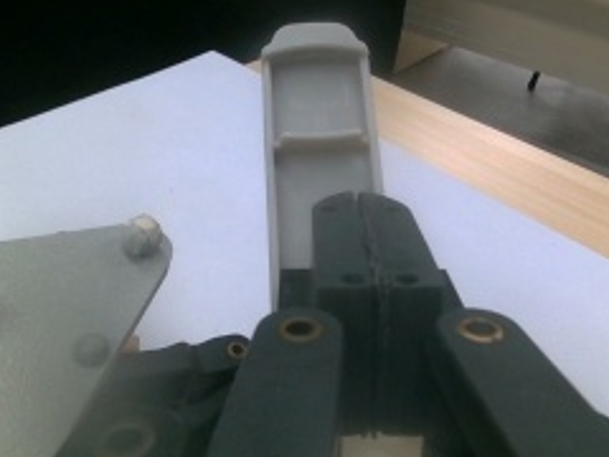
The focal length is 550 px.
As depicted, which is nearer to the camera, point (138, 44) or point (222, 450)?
point (222, 450)

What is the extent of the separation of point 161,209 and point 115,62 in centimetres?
54.1

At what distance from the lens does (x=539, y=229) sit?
302mm

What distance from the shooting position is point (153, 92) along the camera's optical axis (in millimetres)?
431

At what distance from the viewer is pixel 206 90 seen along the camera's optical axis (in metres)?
0.431

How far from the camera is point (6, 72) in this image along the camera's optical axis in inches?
26.27

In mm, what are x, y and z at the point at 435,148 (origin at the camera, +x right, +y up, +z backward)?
(96, 59, -403)

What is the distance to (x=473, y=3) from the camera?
1.371 m

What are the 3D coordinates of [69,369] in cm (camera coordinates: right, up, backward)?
(-2.2, -1.3, -5.3)

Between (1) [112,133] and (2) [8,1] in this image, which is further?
(2) [8,1]

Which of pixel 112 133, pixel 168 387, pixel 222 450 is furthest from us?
pixel 112 133

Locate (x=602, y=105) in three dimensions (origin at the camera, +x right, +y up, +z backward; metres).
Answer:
(0.951, 0.393, -1.734)

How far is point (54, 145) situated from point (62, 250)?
1.130 feet

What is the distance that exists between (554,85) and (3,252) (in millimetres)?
2039

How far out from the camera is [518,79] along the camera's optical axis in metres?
1.878

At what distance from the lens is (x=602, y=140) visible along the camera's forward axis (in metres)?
1.584

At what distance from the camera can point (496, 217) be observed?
311 mm

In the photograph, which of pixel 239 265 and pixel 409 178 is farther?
pixel 409 178

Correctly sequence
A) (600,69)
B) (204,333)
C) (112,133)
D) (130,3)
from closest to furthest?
(204,333)
(112,133)
(130,3)
(600,69)

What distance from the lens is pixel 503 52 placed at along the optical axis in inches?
54.53

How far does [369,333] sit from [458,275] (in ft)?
0.675

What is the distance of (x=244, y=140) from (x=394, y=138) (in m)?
0.115

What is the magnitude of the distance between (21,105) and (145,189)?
47.2cm
